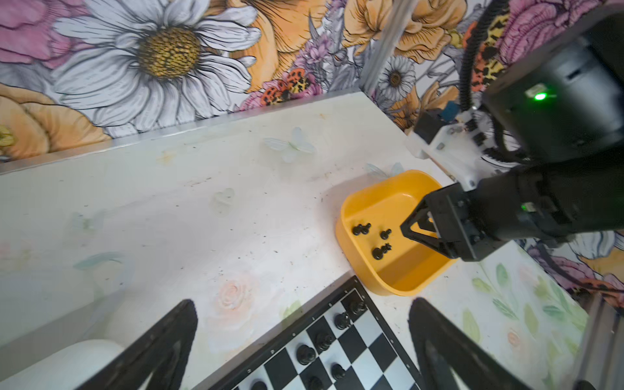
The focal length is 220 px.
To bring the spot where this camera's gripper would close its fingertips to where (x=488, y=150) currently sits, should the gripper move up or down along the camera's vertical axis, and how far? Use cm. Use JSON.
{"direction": "up", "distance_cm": 8.3}

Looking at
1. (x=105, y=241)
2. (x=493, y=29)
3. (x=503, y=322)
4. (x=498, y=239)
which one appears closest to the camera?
(x=498, y=239)

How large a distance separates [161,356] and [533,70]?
22.3 centimetres

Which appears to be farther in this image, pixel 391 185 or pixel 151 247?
pixel 391 185

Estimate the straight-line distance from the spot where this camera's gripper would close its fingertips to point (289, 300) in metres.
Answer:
0.257

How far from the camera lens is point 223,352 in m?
0.278

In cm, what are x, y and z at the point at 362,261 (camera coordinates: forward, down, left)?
(32.2, 10.2, -8.6)

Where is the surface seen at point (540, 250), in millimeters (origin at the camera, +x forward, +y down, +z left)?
(522, 139, -563)

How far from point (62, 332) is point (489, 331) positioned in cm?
60.8

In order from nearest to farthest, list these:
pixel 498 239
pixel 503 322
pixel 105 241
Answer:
pixel 498 239 < pixel 105 241 < pixel 503 322

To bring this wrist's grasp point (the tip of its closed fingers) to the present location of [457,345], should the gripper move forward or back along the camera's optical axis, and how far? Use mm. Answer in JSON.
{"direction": "back", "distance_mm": 26}

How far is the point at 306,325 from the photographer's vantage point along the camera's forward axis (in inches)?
11.76

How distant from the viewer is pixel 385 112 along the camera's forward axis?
743 mm

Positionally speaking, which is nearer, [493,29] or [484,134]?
[484,134]

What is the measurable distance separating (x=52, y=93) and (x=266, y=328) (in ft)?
1.510

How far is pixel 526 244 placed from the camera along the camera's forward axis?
1.776 feet

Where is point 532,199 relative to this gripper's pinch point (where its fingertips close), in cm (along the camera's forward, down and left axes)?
(7.3, -4.3, -17.5)

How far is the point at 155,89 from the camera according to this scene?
411 millimetres

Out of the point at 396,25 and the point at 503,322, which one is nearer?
the point at 503,322

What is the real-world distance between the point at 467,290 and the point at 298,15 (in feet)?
1.979

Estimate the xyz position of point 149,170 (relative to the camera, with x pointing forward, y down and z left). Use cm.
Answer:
(39.5, -2.9, 27.8)

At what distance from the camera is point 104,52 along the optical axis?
333 millimetres

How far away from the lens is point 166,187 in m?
0.384

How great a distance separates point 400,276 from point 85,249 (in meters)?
0.484

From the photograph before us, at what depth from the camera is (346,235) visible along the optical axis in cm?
34.2

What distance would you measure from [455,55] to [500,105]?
52.0 centimetres

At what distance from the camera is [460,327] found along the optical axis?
0.361 m
